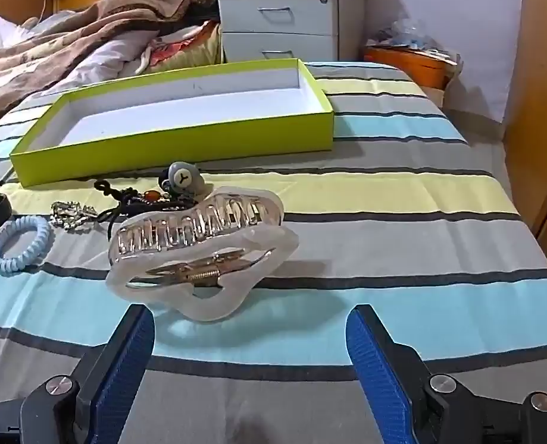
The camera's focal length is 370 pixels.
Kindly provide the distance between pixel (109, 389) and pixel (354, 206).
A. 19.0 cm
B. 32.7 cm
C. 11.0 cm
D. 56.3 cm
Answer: A
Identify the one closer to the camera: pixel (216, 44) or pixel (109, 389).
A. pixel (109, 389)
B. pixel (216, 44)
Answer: A
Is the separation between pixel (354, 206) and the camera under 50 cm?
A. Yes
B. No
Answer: A
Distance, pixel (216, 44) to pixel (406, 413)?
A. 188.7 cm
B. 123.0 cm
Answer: B
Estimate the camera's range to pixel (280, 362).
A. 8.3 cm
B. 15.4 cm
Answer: B
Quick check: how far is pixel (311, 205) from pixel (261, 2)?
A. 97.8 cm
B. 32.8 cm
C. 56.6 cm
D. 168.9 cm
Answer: A
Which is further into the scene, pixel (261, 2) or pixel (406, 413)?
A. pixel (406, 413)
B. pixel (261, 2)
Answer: B
